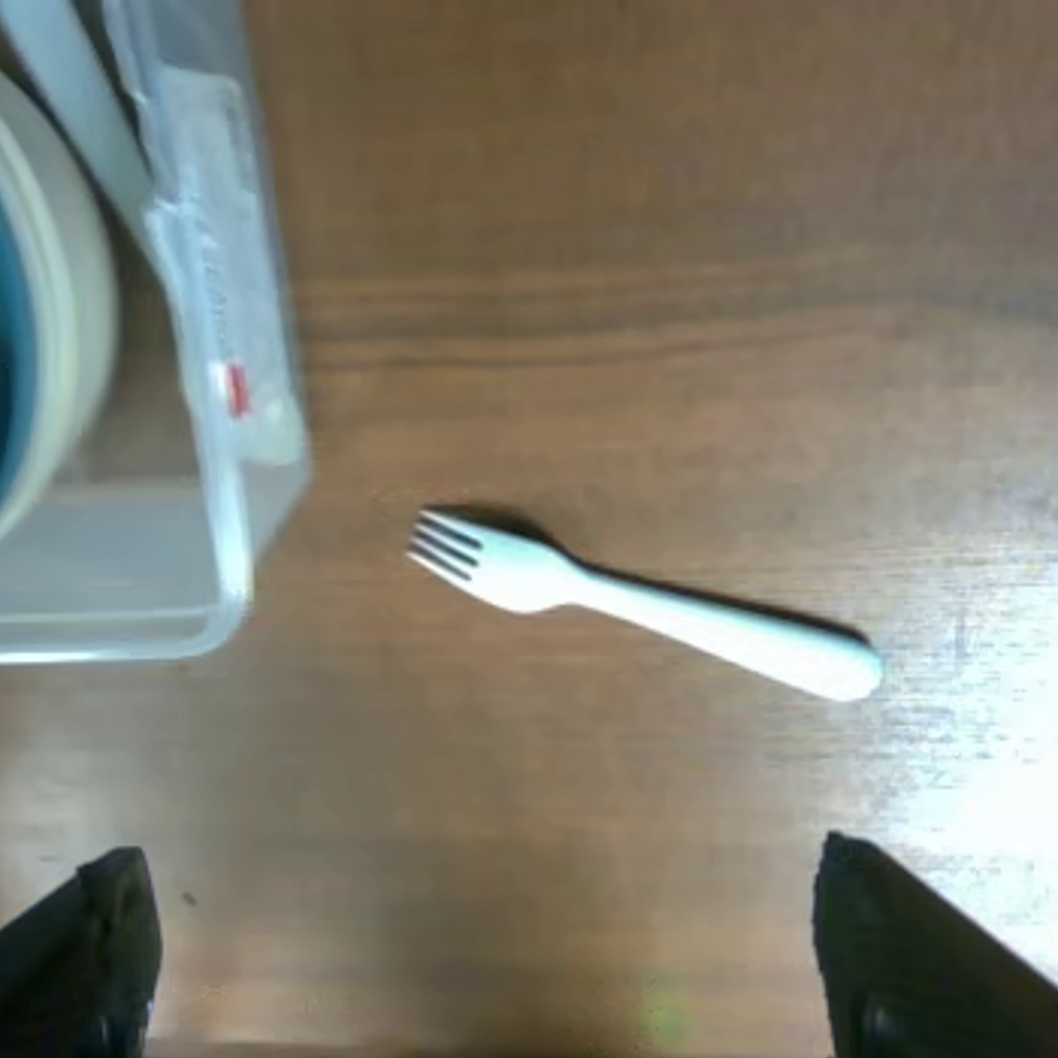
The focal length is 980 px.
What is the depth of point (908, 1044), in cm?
7.6
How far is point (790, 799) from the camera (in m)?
0.350
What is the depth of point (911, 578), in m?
0.312
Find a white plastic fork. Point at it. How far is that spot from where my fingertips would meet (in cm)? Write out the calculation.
Where the fingertips would meet: at (457, 900), depth ≈ 9.5 cm
White plastic fork: at (506, 569), depth ≈ 32.4 cm
Forward = object depth − fingertip depth = 32.4 − 9.5 = 22.9 cm
Right of the fingertips ≈ 1.6 cm
Down from the fingertips ≈ -2.5 cm
Straight-line distance = √(forward² + right² + down²) = √(22.9² + 1.6² + (-2.5)²) = 23.1 cm
